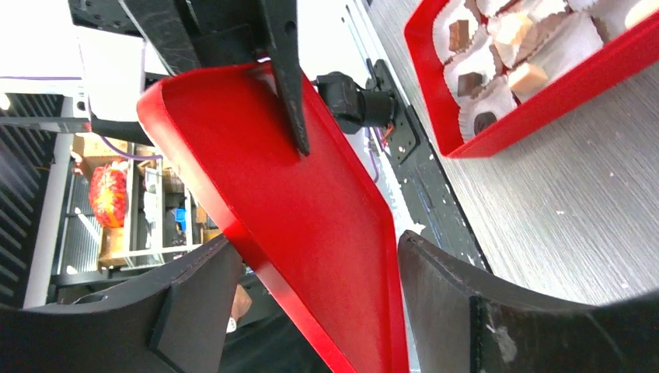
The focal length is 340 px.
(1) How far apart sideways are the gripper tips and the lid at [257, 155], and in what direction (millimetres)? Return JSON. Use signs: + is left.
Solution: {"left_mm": 32}
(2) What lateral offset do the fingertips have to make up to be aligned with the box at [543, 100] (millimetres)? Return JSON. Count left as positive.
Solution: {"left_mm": -192}
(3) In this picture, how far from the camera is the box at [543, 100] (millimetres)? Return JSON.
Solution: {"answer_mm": 287}
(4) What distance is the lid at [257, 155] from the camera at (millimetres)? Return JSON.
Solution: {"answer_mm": 174}
